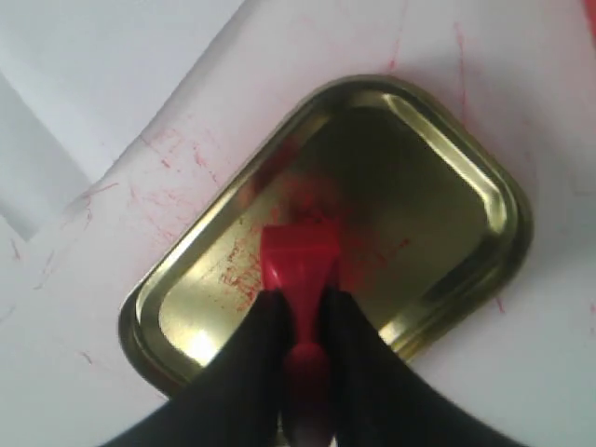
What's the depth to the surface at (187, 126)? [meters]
about 0.140 m
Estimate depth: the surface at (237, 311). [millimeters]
about 163 mm
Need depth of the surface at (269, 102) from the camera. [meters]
about 0.136 m
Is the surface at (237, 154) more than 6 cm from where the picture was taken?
yep
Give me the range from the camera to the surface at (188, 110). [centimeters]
about 13.9 cm
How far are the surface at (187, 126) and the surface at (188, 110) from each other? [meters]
about 0.005 m
